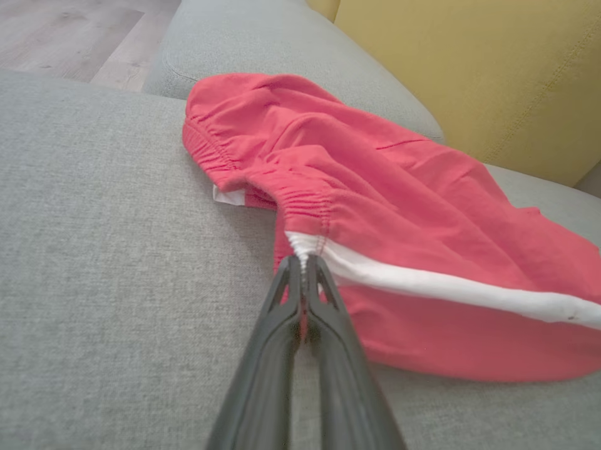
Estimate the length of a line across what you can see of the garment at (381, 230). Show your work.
Real size: about 30.2 cm
Endpoints: (188, 98), (589, 372)
Apparent size = sqrt((589 - 188)^2 + (372 - 98)^2) = 486 px
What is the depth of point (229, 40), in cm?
51.4
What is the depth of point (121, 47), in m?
1.282
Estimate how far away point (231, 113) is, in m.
0.195
